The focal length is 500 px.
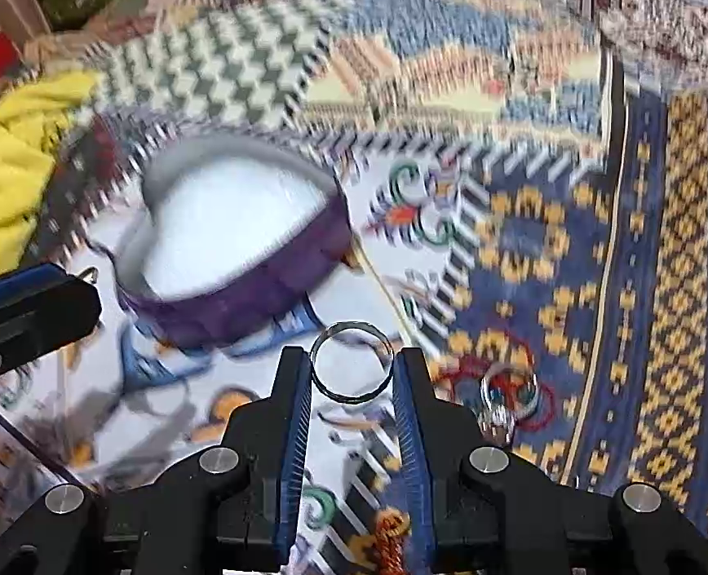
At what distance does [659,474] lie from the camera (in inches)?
5.73

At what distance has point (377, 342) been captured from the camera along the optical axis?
0.195 metres

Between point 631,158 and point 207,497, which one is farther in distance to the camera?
point 631,158

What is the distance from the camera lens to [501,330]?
0.628 feet

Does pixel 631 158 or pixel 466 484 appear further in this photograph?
pixel 631 158

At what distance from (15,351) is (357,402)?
4.67 inches

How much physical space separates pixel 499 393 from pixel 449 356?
24 millimetres

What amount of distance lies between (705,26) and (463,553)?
60.1 cm

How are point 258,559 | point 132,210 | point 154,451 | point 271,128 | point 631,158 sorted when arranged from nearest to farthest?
point 258,559, point 154,451, point 631,158, point 132,210, point 271,128

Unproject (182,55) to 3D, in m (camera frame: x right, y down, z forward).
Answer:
(-0.121, -0.160, 0.311)

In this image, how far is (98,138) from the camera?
0.302 meters

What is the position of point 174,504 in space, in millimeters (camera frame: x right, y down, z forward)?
(-28, 35, 70)

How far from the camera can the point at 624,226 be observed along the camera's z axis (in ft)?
0.652

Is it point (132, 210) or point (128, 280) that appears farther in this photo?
point (132, 210)

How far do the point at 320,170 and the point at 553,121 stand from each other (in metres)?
0.112

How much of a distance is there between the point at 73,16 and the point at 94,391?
176.4cm

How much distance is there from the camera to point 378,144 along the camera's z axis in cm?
24.8

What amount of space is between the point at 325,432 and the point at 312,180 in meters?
0.105

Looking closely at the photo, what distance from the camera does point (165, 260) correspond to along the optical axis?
0.204 m

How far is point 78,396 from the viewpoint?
18.8cm

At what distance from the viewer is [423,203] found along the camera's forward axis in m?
0.232

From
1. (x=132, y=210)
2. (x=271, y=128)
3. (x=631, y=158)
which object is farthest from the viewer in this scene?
(x=271, y=128)

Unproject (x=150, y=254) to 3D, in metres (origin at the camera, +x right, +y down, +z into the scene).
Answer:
(-0.089, -0.013, 0.207)
